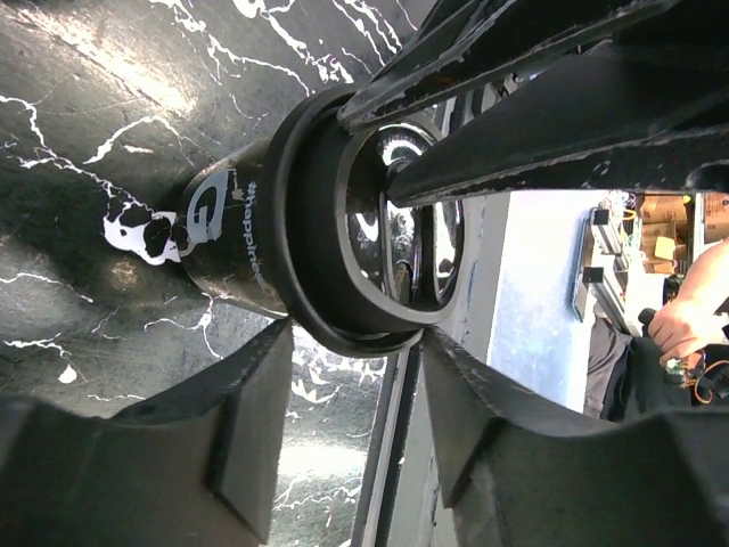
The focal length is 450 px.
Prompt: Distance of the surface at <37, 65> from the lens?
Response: 15.2 cm

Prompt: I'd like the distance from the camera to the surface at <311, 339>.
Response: 25.9 cm

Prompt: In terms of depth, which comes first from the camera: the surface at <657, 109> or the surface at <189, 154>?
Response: the surface at <657, 109>

